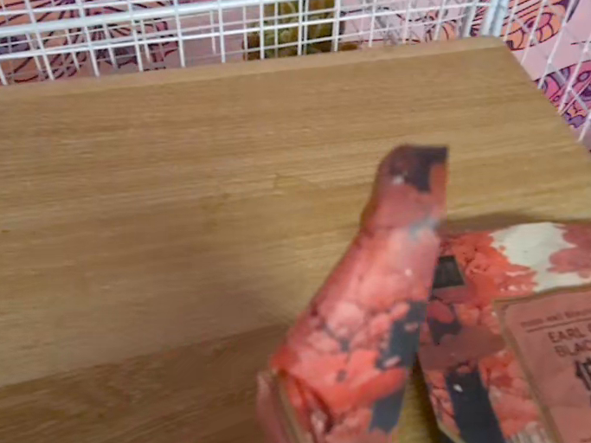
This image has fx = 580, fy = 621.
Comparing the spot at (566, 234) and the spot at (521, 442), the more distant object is the spot at (566, 234).
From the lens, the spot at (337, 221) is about 6.1in away.
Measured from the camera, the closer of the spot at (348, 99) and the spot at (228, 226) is the spot at (228, 226).
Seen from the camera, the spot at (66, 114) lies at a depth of 7.0in.
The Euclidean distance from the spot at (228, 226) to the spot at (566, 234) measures 3.5in.
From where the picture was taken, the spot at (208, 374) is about 4.9in away.
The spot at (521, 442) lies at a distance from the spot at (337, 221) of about 2.7in.
